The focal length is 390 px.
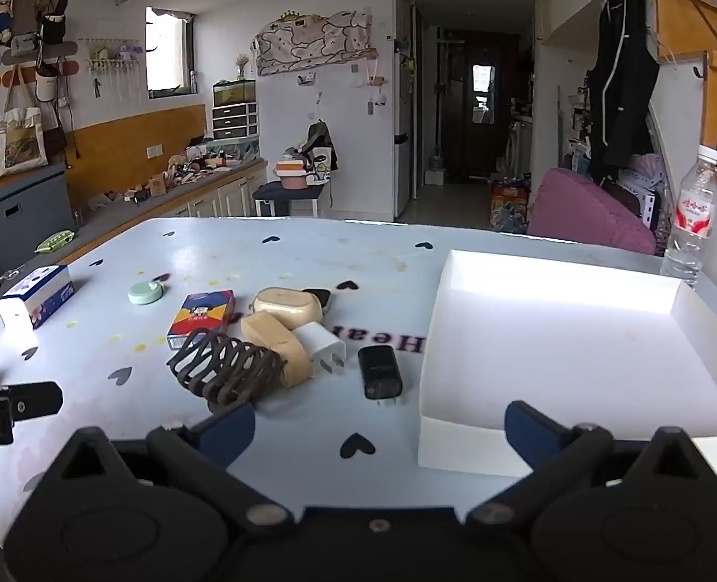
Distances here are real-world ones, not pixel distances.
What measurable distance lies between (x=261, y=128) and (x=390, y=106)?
41.10 inches

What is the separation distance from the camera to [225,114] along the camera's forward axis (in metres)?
2.653

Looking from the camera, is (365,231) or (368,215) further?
(368,215)

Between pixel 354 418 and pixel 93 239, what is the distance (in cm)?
169.1

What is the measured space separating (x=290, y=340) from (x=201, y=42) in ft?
11.125

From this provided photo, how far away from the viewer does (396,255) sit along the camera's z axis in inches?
21.15

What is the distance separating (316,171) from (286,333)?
1.982 metres

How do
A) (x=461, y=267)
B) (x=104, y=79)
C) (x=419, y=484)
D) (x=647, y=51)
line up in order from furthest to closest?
(x=104, y=79), (x=647, y=51), (x=461, y=267), (x=419, y=484)

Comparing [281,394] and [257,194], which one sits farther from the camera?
[257,194]

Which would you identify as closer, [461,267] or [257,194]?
[461,267]

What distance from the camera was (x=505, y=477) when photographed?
0.706ft

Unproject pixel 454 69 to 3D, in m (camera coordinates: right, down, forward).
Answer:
(1.041, -2.521, 3.748)

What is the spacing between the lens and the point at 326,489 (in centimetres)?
21.9

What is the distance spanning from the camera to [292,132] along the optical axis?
2.786 m

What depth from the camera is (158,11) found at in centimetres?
207.6

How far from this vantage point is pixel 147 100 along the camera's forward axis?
2.188m

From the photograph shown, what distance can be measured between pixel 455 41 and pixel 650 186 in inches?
151.68

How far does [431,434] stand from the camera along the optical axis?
8.27 inches

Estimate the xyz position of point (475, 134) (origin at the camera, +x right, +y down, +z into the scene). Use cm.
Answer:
(130.6, -180.7, 401.1)

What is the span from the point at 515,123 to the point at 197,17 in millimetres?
3198

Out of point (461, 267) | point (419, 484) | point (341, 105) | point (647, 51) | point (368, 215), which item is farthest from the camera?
point (368, 215)

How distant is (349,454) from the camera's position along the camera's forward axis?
0.245 m

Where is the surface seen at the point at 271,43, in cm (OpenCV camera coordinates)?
(-68.6, -189.3, 245.9)
